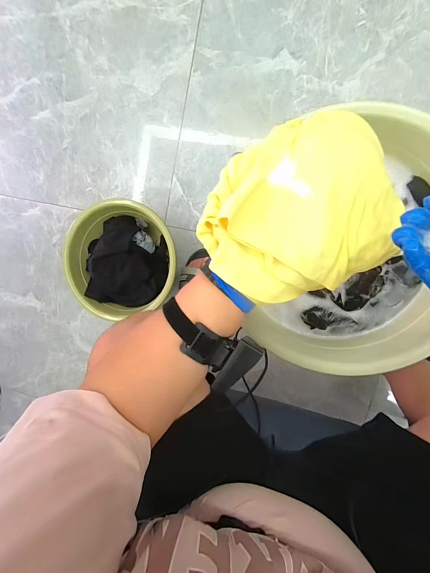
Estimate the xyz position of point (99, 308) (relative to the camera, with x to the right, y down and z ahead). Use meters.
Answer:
(-0.389, 0.074, 0.831)

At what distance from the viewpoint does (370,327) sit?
1.553ft

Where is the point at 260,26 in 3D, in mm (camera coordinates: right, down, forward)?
(146, -825, 785)

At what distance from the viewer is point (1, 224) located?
0.989 m

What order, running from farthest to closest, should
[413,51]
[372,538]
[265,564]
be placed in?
[413,51] → [372,538] → [265,564]

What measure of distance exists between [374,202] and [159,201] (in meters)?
0.765

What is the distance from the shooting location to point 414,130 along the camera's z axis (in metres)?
0.369

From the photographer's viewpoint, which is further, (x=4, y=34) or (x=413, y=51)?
(x=4, y=34)

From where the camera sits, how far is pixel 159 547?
0.690ft

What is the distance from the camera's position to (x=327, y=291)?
1.561 ft

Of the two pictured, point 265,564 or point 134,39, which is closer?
point 265,564

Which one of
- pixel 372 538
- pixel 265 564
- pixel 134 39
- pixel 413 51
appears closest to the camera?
pixel 265 564

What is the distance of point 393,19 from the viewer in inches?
29.01

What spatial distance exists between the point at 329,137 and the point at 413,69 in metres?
0.839

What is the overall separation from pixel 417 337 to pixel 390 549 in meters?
0.288

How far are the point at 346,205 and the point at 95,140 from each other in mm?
970

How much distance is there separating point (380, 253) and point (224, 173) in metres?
0.185

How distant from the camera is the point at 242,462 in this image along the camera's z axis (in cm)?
42.6

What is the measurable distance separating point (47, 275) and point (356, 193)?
106.9 cm

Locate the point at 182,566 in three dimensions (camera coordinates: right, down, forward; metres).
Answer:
(-0.026, 0.227, 0.200)

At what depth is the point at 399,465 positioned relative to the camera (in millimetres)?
351

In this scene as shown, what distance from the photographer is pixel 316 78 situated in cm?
77.8
